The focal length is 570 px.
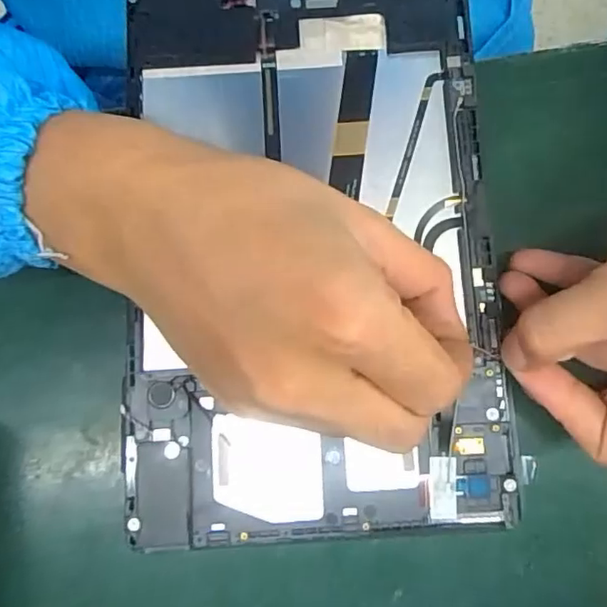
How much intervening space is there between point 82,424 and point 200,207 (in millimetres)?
135

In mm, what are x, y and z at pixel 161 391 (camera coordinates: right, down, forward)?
(-55, 34, 229)

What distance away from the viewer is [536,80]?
26.2 cm

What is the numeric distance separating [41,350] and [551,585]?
0.793 ft

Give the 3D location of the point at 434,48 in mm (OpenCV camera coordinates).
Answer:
(57, -112, 240)

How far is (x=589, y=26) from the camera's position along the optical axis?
1013 mm

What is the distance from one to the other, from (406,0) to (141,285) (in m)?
0.171

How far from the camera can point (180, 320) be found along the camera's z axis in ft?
0.596

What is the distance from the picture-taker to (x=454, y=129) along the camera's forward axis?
0.235 m

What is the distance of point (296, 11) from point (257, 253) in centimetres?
14.3

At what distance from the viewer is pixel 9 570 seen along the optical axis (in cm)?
25.2

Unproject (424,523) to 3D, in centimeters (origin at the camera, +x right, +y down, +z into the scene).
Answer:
(4.6, 8.4, 21.9)

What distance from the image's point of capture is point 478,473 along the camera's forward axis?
219 mm

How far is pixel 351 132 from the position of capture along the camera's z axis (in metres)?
0.240

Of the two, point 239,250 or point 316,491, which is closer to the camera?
point 239,250

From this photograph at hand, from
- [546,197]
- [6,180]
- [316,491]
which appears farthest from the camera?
[546,197]

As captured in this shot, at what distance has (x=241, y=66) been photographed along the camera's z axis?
0.802ft

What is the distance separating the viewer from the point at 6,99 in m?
0.184

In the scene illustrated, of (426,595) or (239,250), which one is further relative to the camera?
(426,595)

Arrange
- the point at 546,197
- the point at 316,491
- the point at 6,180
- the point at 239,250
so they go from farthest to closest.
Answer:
the point at 546,197 > the point at 316,491 > the point at 6,180 > the point at 239,250

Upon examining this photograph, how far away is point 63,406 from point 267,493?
0.100 metres

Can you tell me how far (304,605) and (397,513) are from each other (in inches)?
2.48

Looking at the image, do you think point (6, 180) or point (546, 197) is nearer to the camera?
point (6, 180)
